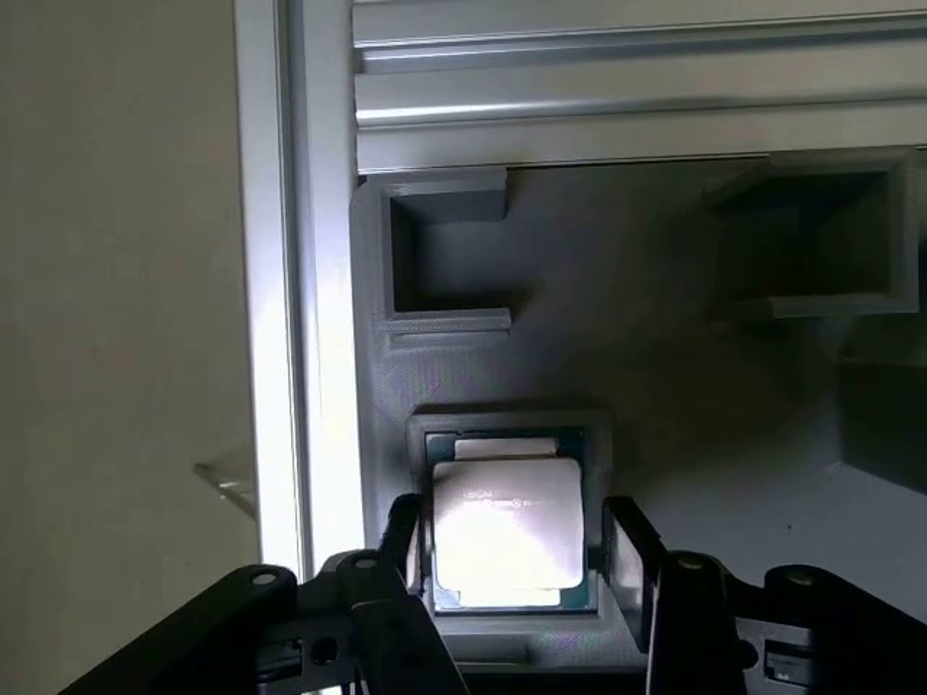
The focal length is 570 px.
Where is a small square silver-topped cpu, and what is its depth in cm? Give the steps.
Position in the image: (510, 549)
Edge pixels: (435, 530), (582, 530)
Span in the image = 582 - 435 = 147 px
Actual span ≈ 4.1 cm
Distance from the camera = focal length · actual span / span in the image = 570 · 4.1 / 147 = 15.9 cm
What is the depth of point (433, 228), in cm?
17.2
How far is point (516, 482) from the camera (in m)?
0.16
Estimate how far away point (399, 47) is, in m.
0.18
